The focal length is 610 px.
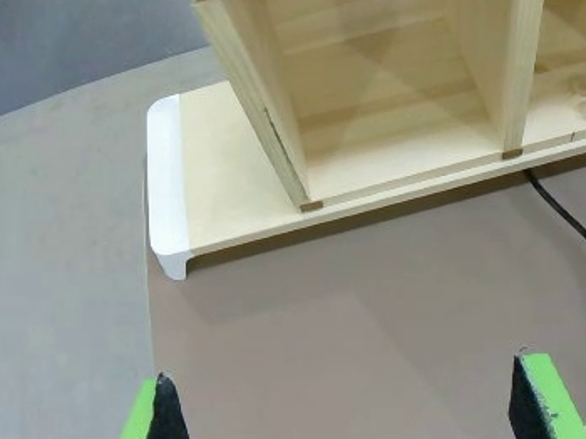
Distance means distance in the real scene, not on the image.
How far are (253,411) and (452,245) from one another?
0.244m

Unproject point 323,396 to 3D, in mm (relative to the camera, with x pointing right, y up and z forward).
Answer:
(25, -159, 532)

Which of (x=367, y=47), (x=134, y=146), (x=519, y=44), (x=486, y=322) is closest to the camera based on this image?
(x=519, y=44)

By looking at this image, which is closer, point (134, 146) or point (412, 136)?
point (412, 136)

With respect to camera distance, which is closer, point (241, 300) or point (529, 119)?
point (529, 119)

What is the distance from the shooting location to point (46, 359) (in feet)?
5.106

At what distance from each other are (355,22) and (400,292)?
273mm

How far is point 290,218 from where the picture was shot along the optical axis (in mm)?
559

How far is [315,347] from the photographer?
55.5cm

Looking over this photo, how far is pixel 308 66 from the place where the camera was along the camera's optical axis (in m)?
0.611

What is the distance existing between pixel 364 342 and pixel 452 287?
9.7cm

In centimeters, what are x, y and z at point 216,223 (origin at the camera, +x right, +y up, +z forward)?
(-7.3, -0.4, 57.9)

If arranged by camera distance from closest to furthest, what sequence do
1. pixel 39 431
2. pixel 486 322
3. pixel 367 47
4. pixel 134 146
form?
pixel 486 322
pixel 367 47
pixel 39 431
pixel 134 146

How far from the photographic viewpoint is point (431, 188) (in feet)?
1.770

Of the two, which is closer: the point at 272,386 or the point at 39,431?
the point at 272,386

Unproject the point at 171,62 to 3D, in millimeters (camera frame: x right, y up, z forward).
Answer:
(-403, 503, 1911)

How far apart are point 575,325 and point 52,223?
1589 mm

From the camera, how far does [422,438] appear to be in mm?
495

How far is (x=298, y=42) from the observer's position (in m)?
0.609

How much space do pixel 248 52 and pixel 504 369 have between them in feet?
1.133

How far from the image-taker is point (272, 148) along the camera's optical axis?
460 mm

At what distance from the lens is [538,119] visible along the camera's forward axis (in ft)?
1.718

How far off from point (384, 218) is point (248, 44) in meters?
0.269
